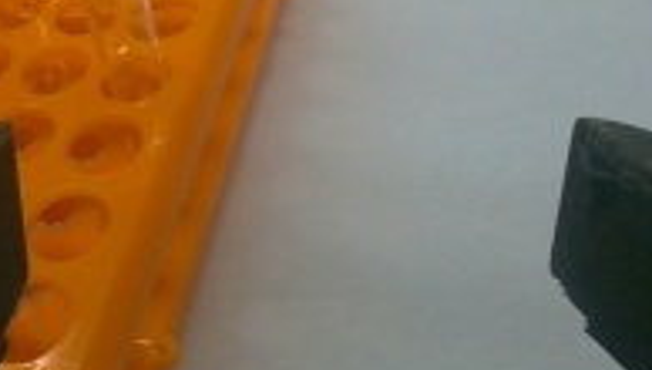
Please report the distance between the lens and point (x=374, y=193).
21.4 cm from the camera.
Which has the lower depth value, point (x=438, y=21) or point (x=213, y=179)?
That's point (x=213, y=179).
How far does point (x=260, y=334) lie from the point of view of this shot?
Looks like 18.7 cm.
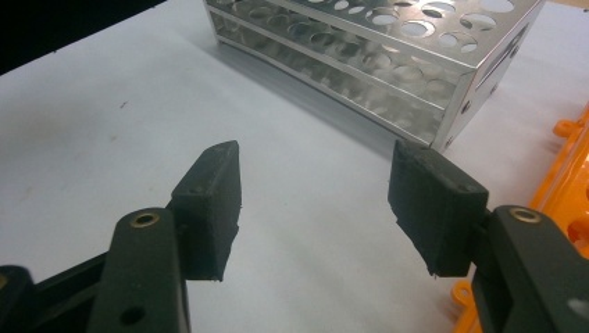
Please report the distance between the lens and point (x=514, y=156).
19.8 cm from the camera.
Which has the lower depth value, point (x=278, y=283) or point (x=507, y=120)?
That's point (x=278, y=283).
How far does point (x=95, y=121) lie from the point of view of this shot?
Looks like 25.7 cm.
